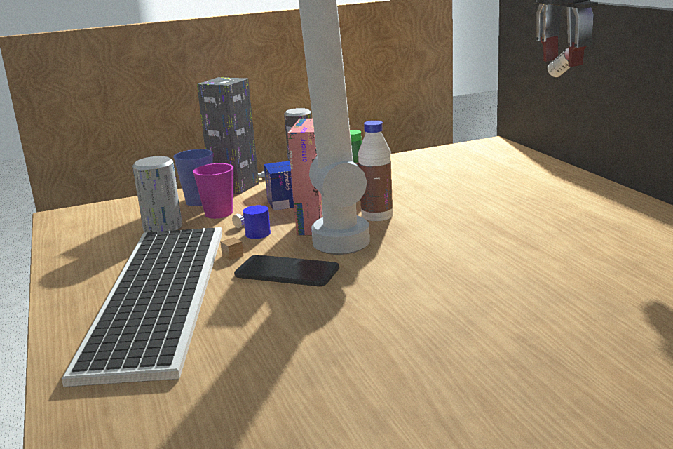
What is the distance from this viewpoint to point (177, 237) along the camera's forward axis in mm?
1193

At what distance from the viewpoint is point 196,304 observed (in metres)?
0.968

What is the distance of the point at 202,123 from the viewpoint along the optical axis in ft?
4.599

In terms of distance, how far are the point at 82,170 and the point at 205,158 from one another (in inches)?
17.78

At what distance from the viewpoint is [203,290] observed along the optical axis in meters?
1.018

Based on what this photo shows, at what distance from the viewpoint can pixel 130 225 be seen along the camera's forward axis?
4.264ft

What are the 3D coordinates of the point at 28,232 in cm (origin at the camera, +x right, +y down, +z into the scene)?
(-162.9, 4.3, 391.6)

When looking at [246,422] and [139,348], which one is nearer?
[246,422]

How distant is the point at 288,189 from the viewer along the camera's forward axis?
4.327 ft

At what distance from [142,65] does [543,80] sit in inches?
33.72

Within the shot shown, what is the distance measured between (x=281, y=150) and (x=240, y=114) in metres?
0.414

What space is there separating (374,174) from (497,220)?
0.707 ft

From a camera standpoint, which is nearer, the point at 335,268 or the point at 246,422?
the point at 246,422

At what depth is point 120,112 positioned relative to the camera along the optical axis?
5.378ft

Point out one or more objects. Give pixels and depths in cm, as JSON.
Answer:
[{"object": "cup", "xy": [188, 174], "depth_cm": 134.4}, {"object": "bottle", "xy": [376, 174], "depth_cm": 121.8}]

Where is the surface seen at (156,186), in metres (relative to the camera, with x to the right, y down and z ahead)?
(-0.294, -0.061, 1.211)

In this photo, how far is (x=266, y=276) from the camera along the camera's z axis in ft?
3.450

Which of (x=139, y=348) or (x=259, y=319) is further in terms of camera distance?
(x=259, y=319)
